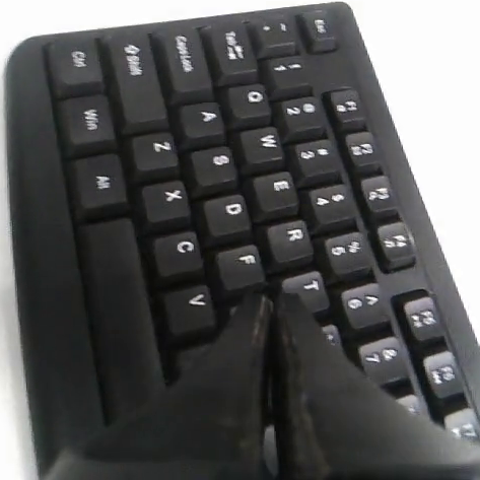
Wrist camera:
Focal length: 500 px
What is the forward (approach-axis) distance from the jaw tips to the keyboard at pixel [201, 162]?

roughly 71mm

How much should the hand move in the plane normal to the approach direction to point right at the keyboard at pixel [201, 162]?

23mm to the left, 29mm up

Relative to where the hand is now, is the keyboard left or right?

left

